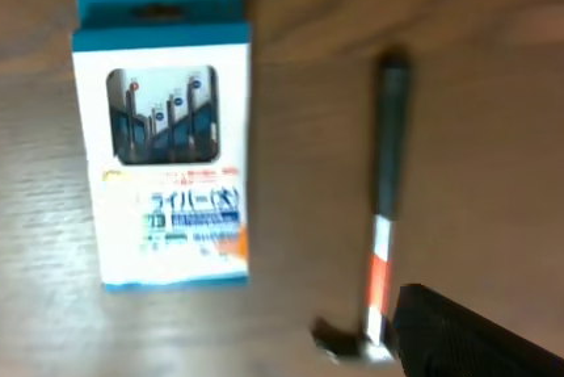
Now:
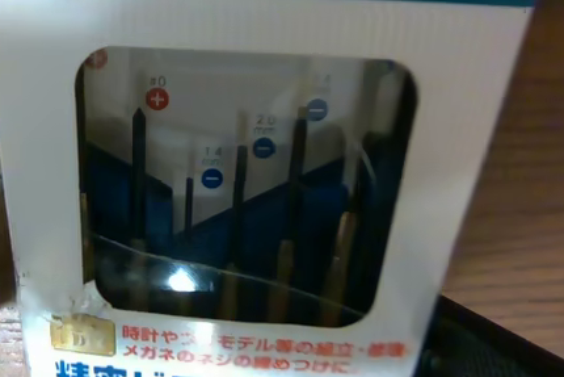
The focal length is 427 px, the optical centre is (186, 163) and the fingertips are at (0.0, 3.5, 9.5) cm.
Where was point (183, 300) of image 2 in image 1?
[151, 160]
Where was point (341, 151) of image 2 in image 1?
[208, 99]
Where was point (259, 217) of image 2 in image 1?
[179, 128]
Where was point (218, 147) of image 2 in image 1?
[160, 103]
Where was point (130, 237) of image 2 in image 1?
[129, 141]
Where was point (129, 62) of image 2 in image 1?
[124, 73]
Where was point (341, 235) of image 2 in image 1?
[212, 131]
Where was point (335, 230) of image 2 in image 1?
[205, 129]
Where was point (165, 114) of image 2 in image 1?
[138, 92]
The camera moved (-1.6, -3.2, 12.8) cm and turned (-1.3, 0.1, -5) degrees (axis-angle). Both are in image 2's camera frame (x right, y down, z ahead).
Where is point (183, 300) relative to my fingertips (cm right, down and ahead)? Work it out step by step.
In image 1: (151, 160)
Lens distortion: small
Without the rotation = (151, 160) rotated by (1.3, -0.1, 5) degrees = (151, 147)
Disparity in y = 147 - 300 = -153 px
Pixels from centre = 147 - 163 = -16 px
Depth = (focal length × move down - pixels from centre × move ahead) / disparity = (427 × (-3.2) - (-16) × 12.8) / (-153) = (-1366.4 - (-204.8)) / (-153) = -1161.6 / (-153) = 7.6 cm
Right of the camera = (x - centre x) × depth / focal length = (183 - 186) × 7.6 / 427 = -0.1 cm
Down from the camera = (y - centre y) × depth / focal length = (300 - 163) × 7.6 / 427 = 2.4 cm
From the fingertips = (right, down, depth) - fingertips = (-0.1, 2.4, 7.6) - (0.0, 3.5, 9.5) = (-0.1, -1.1, -1.9) cm
Between the fingers? maybe
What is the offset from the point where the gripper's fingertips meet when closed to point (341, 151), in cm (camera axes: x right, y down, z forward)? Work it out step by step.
In image 1: (208, 99)
Lens distortion: small
Without the rotation = (208, 99) rotated by (1.3, -0.1, 5) degrees = (213, 91)
Disparity in x = 213 - 341 = -128 px
Pixels from centre = 213 - 186 = 27 px
Depth = (focal length × move right - pixels from centre × move ahead) / disparity = (427 × (-1.6) - 27 × 12.8) / (-128) = (-683.2 - 345.6) / (-128) = -1028.8 / (-128) = 8.0 cm
Right of the camera = (x - centre x) × depth / focal length = (341 - 186) × 8.0 / 427 = 2.9 cm
Down from the camera = (y - centre y) × depth / focal length = (151 - 163) × 8.0 / 427 = -0.2 cm
From the fingertips = (right, down, depth) - fingertips = (2.9, -0.2, 8.0) - (0.0, 3.5, 9.5) = (2.9, -3.7, -1.5) cm
Between the fingers? no
